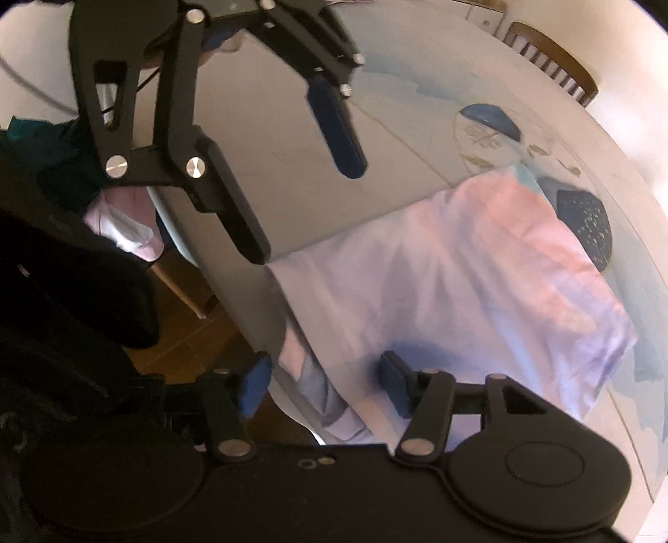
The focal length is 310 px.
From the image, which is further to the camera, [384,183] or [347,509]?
[384,183]

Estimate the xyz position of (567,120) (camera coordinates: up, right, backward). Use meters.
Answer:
(0.287, 0.410, -0.352)

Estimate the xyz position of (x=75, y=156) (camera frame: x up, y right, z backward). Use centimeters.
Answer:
(19.7, -37.3, -32.0)

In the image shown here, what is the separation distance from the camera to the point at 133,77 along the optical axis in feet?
0.217

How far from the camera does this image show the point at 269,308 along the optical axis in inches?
6.67

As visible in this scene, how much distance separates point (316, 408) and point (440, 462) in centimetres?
10.0

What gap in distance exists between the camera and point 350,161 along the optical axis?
0.507 ft

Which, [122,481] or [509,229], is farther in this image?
[509,229]

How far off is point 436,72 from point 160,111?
0.381 metres

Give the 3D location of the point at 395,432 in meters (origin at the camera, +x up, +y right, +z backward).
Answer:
(-0.073, 0.035, -0.144)

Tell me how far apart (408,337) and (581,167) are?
0.388 meters

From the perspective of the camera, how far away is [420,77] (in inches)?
11.87

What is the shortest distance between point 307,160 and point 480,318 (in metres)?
0.163

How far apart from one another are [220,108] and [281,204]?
0.128 m

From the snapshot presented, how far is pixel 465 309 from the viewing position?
180mm

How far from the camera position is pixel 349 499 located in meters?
0.043

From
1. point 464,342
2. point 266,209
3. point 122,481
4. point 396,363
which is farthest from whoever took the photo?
point 266,209

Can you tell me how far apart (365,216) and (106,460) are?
0.629 feet

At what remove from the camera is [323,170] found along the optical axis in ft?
0.701

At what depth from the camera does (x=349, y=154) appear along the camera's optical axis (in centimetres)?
15.2

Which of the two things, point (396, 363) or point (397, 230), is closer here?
point (396, 363)

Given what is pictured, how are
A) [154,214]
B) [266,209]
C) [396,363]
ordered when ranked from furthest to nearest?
1. [154,214]
2. [266,209]
3. [396,363]

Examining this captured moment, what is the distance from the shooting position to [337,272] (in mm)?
170
